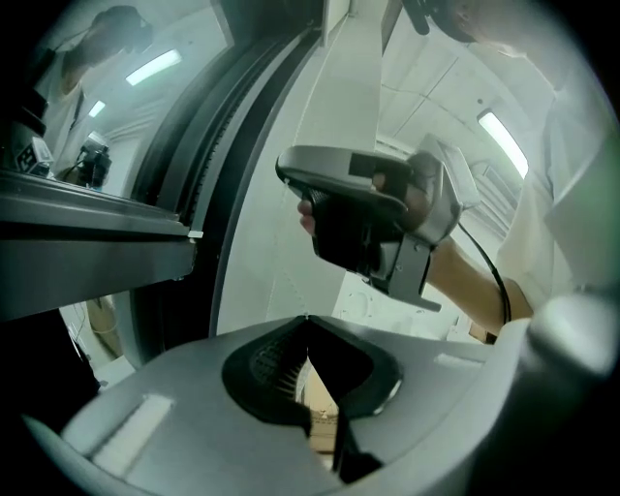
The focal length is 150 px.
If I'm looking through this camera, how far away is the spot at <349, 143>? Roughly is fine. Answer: Approx. 26 centimeters.
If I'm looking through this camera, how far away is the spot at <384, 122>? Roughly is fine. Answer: Approx. 142 centimeters.
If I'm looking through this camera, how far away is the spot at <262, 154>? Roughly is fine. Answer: Approx. 27 centimeters.
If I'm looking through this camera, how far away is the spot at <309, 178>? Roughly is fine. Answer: Approx. 10 centimeters.
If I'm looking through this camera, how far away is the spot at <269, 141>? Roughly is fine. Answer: Approx. 27 centimeters.
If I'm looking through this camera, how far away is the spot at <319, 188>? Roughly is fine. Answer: Approx. 11 centimeters.
